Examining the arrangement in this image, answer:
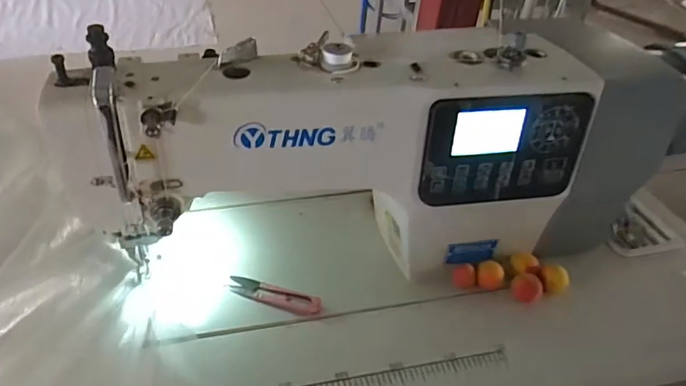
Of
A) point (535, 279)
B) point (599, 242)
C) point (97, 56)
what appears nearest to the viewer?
point (97, 56)

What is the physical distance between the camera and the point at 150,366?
0.436 meters

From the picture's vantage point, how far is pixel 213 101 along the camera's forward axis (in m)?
0.391

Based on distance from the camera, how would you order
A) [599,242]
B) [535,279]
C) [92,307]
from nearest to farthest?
[92,307] → [535,279] → [599,242]

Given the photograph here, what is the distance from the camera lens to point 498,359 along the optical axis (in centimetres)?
49.4

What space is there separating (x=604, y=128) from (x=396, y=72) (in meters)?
0.268

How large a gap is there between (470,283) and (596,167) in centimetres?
18.9

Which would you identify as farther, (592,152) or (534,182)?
(592,152)

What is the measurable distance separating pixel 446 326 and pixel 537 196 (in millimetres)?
157

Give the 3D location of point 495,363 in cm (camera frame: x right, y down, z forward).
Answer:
(13.8, 15.5, 49.3)

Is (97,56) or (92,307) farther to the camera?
(92,307)

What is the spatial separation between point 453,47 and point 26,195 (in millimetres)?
479

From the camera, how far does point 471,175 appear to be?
1.541ft

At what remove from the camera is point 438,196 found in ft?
1.549

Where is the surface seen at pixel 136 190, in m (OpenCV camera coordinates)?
(-0.171, -0.002, 0.418)

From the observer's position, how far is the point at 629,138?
0.547 m

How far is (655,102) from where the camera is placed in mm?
518

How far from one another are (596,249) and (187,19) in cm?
244.6

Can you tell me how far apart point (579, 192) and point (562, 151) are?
15.0 cm

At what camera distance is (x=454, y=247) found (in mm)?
543

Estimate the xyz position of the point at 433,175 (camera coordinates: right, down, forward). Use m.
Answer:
(0.078, -0.015, 0.460)

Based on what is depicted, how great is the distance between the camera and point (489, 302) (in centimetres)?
55.4
